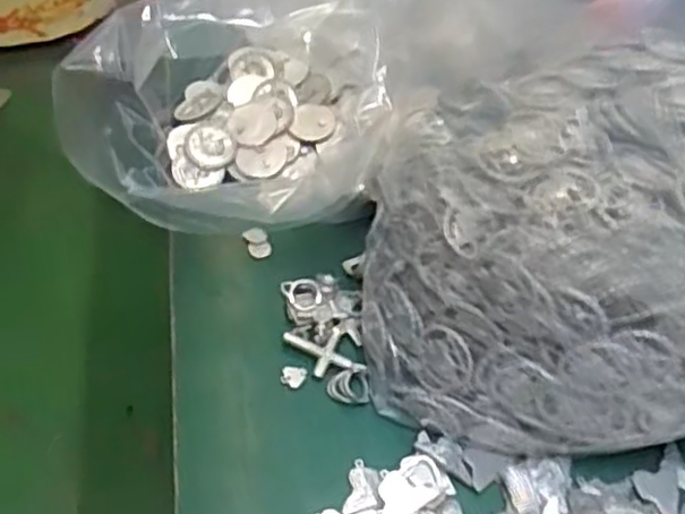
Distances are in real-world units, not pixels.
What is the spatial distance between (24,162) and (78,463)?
1.946ft

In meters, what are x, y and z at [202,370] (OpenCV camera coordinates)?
(-0.085, 0.068, 0.456)

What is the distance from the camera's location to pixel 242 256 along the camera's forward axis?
51.8 centimetres

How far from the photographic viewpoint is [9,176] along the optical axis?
137.5cm

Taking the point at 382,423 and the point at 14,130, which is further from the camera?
the point at 14,130

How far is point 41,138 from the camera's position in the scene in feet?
4.678

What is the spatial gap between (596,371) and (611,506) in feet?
0.328

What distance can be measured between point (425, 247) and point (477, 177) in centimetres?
4.4

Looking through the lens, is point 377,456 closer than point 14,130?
Yes

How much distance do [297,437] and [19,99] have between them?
133.6 cm

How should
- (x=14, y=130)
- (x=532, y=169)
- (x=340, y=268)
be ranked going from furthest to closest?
1. (x=14, y=130)
2. (x=340, y=268)
3. (x=532, y=169)

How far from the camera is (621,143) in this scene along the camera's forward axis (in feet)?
1.359

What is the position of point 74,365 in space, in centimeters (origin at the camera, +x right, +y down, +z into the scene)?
(-44.1, 17.7, 122.7)

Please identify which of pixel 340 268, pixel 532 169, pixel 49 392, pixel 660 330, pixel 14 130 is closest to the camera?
pixel 660 330

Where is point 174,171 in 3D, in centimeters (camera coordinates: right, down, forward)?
(-12.1, -6.1, 54.6)

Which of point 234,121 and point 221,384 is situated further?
point 234,121

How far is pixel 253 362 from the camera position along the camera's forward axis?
46.8 cm

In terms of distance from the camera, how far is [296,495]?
411 millimetres

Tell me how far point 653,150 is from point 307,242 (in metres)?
0.216

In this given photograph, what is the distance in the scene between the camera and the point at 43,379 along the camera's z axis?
1.209 m

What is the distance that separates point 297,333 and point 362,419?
65 millimetres

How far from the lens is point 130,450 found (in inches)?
44.70

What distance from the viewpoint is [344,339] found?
1.580 feet
